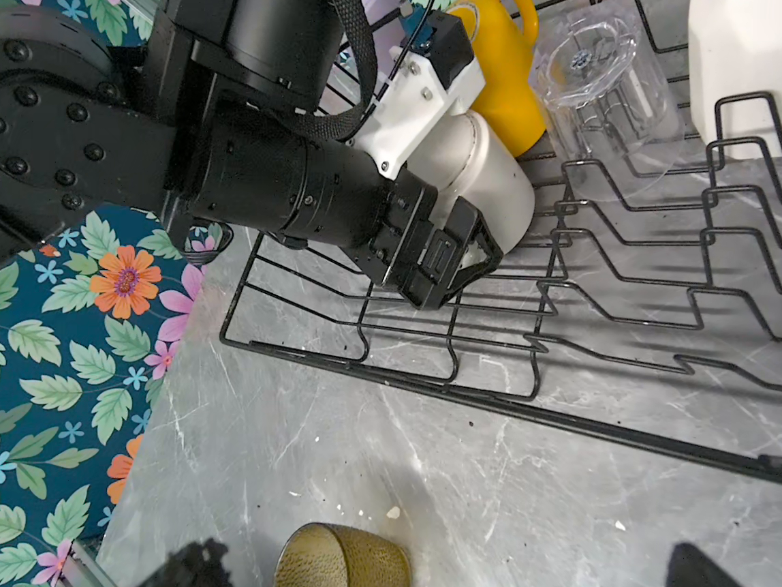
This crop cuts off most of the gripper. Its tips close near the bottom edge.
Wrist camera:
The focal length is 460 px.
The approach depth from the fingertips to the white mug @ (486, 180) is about 0.253 m.
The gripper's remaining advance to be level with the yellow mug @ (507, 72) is 0.302 m.
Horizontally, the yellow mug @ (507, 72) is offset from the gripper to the right.
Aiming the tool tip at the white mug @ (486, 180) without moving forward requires 0.040 m to the right and 0.018 m up.
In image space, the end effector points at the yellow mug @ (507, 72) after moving up.
